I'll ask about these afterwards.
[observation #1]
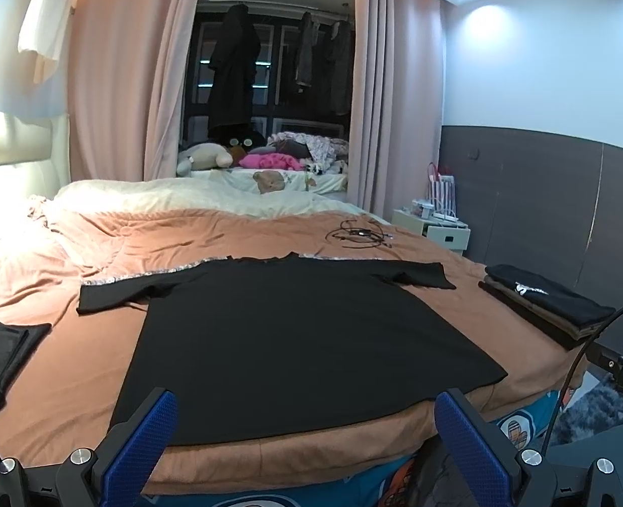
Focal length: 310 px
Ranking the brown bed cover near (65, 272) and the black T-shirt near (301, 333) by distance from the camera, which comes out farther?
In this photo, of the brown bed cover near (65, 272) and the black T-shirt near (301, 333), the more distant one is the brown bed cover.

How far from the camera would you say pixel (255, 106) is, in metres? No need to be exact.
The camera sees pixel (255, 106) at a depth of 2.5 m.

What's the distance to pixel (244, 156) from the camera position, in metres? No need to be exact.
Pixel (244, 156) appears at a camera distance of 2.1 m.

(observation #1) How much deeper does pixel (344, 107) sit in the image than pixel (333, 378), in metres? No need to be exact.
The depth offset of pixel (344, 107) relative to pixel (333, 378) is 1.7 m.

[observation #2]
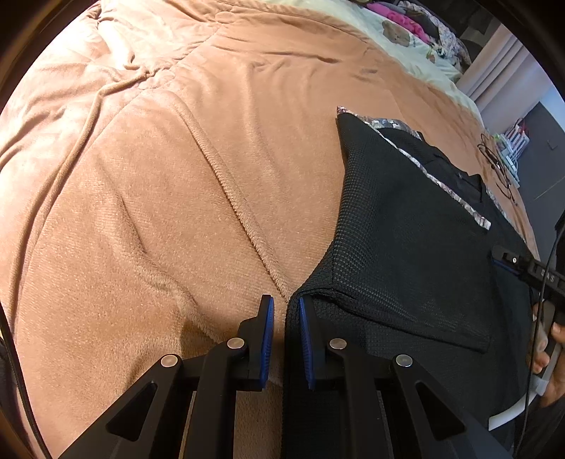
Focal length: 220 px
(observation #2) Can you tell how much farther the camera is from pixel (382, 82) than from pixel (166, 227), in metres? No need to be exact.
Compared with pixel (166, 227), pixel (382, 82) is farther from the lens by 0.2 m.

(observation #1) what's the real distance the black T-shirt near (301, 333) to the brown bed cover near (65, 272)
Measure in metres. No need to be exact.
Taking depth into account, the black T-shirt near (301, 333) and the brown bed cover near (65, 272) are 0.7 m apart.

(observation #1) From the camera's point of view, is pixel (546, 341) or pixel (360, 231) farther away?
Out of pixel (360, 231) and pixel (546, 341), the one further from the camera is pixel (360, 231).

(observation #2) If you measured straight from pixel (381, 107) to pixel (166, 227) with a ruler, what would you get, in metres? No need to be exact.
A string stretched from pixel (381, 107) to pixel (166, 227) would measure 0.3 m.

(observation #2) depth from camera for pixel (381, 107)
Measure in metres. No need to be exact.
Pixel (381, 107) has a depth from the camera of 0.3 m.

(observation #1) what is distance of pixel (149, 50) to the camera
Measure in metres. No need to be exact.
The distance between the lens and pixel (149, 50) is 1.3 m.

